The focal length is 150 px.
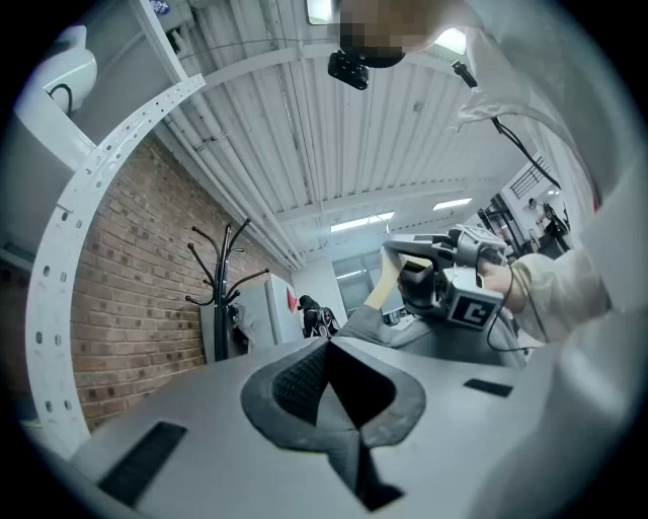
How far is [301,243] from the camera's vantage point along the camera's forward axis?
12.075ft

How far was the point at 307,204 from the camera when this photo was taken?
2477 millimetres

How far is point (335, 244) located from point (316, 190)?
7.055 feet

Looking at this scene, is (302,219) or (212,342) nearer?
(212,342)

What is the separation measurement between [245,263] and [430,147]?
10.424ft

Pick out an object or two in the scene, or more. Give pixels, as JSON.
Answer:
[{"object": "rack", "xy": [226, 294]}]

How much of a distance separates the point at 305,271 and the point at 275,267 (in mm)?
1174

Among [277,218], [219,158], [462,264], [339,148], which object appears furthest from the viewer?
[277,218]

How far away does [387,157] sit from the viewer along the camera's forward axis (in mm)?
1886

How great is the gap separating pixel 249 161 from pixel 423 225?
4.335m

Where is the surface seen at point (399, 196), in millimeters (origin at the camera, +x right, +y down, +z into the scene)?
(1310, -1153, 2476)

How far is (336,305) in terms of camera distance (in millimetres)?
3806

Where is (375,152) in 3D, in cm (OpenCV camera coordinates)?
(66.5, -147.0, 178.1)

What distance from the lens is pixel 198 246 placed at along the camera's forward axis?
103.1 cm

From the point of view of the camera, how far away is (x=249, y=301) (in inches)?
32.64

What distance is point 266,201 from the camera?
2140 mm

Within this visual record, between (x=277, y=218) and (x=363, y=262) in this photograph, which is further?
(x=363, y=262)

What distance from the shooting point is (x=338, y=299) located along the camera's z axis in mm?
3847
